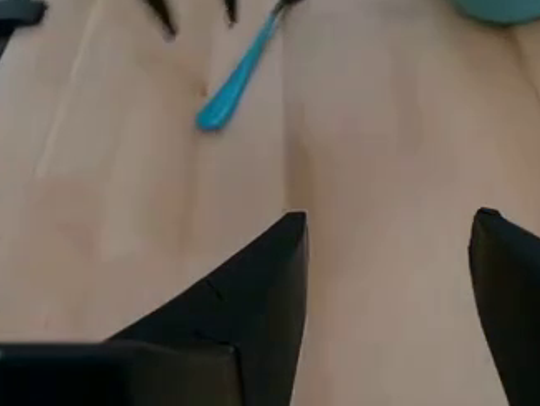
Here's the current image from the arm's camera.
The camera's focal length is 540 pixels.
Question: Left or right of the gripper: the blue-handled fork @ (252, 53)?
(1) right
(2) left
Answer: 2

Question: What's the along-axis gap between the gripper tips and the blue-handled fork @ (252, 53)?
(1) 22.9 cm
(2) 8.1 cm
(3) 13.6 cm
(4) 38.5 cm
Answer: 1

